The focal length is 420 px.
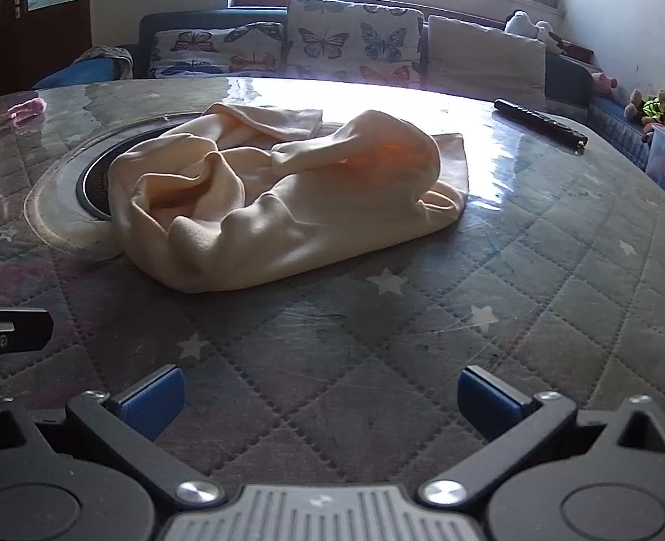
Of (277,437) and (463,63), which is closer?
(277,437)

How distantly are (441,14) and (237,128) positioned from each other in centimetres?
232.2

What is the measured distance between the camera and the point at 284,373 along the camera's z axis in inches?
7.56

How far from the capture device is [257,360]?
0.197 metres

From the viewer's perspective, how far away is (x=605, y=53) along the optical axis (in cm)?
182.8

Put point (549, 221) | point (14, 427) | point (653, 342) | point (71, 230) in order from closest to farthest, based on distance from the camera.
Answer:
point (14, 427) < point (653, 342) < point (71, 230) < point (549, 221)

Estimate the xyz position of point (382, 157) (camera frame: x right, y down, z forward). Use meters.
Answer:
(0.036, -0.081, 0.294)

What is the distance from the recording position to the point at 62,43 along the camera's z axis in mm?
1903

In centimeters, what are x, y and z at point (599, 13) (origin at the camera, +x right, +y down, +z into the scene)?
(163.3, -154.0, 181.1)

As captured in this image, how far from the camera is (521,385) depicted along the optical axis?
0.637 feet

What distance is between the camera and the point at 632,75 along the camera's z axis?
163.2cm

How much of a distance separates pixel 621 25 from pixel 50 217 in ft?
8.650

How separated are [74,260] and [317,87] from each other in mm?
486

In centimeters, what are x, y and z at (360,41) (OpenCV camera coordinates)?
(12.9, -99.2, 164.0)

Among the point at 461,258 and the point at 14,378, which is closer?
the point at 14,378

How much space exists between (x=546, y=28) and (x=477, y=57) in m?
0.595

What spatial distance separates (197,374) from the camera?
0.186 m

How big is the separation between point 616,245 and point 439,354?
0.237m

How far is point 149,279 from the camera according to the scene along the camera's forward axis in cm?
23.4

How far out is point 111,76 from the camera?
57.94 inches

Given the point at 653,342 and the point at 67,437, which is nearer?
the point at 67,437

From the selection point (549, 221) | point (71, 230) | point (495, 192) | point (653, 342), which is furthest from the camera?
point (495, 192)

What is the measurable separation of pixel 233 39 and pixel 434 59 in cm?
90.6
